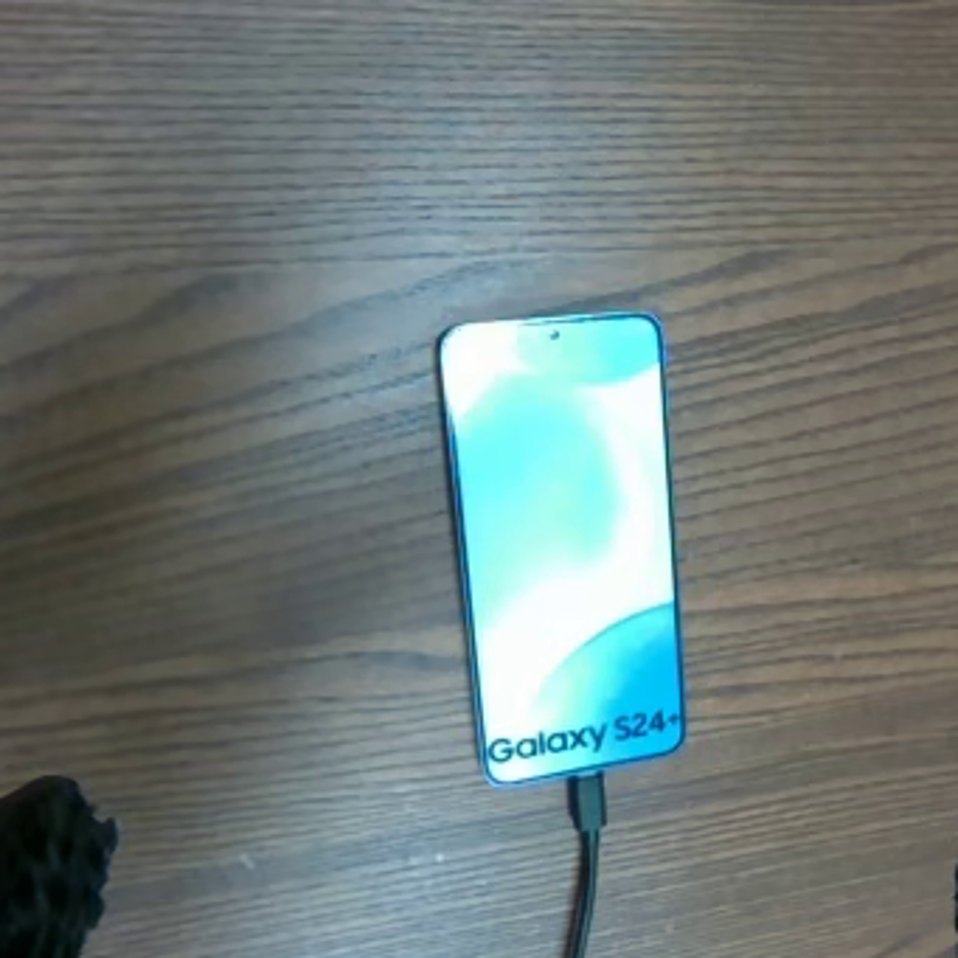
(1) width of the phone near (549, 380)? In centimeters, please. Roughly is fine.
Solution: 7 centimeters
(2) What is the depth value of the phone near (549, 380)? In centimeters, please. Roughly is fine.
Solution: Maybe 30 centimeters.
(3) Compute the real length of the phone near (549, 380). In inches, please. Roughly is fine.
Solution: Probably 6 inches.
